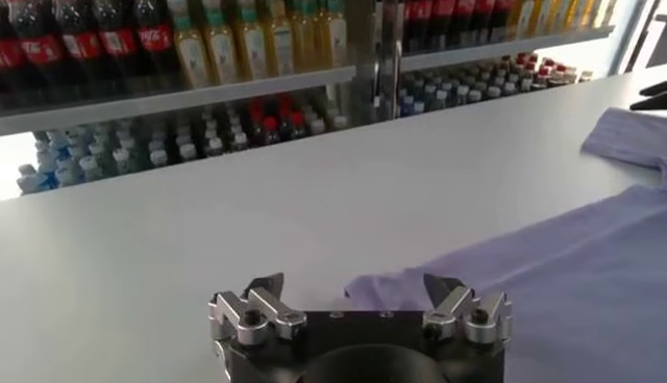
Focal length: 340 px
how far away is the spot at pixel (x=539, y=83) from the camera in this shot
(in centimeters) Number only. 119.3
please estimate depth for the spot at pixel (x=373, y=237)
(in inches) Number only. 11.2
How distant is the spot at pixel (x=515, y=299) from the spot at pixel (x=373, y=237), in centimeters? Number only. 11.0
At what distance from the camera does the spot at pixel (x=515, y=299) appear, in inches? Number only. 9.0
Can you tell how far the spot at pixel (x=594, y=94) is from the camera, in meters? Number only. 0.521
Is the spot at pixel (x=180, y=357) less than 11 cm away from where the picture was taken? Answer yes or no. no
